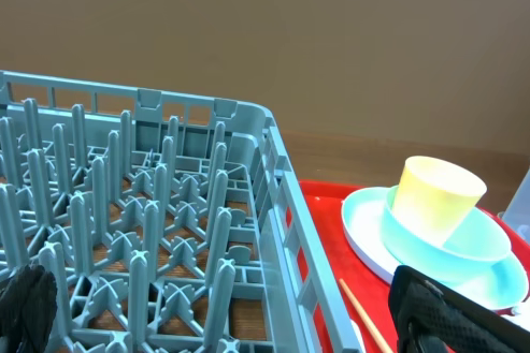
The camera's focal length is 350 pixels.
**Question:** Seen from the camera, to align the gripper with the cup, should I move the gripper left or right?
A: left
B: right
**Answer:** B: right

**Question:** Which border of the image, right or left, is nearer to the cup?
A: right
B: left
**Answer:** A: right

